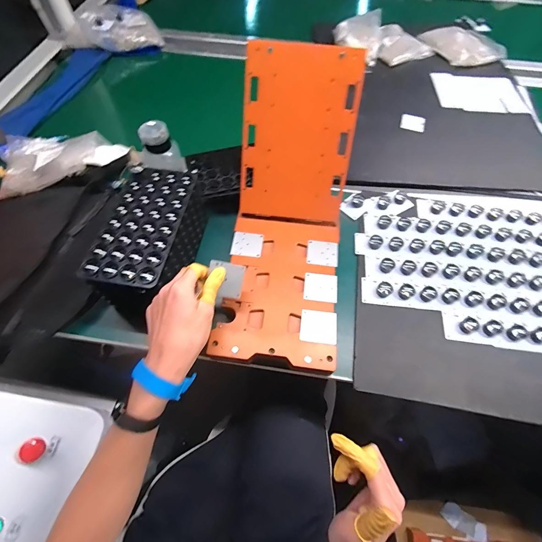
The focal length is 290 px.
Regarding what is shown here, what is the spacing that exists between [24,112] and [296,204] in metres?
0.677

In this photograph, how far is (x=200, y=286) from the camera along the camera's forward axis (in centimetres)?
37.2

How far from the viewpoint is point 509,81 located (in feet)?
2.308

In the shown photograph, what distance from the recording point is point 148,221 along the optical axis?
0.401m

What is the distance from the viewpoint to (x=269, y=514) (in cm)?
43.4

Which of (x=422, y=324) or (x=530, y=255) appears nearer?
(x=422, y=324)

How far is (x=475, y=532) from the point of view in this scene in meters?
0.740

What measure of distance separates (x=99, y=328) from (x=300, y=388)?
0.341m

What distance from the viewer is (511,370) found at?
0.407 meters

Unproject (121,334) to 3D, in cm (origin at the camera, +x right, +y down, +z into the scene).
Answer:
(-22.0, 9.3, 43.2)

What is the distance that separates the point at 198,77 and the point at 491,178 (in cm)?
85.2

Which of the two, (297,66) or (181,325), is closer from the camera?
(181,325)

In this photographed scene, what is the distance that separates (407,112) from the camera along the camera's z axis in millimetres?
652

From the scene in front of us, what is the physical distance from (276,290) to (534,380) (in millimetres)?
372

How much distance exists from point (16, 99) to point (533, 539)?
1.620 m

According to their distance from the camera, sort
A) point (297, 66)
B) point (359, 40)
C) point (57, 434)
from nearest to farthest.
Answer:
point (297, 66) → point (57, 434) → point (359, 40)

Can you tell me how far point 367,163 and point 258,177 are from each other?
0.269m

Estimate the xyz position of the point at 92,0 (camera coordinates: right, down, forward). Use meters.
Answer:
(-0.592, -0.897, 0.976)

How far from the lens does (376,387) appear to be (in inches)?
15.71

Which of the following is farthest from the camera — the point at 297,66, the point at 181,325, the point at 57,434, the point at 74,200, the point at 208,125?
the point at 208,125

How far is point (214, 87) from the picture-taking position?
961 mm

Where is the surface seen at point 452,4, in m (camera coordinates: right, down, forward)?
(0.636, -0.932, 1.029)

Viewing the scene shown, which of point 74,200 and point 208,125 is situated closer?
point 74,200
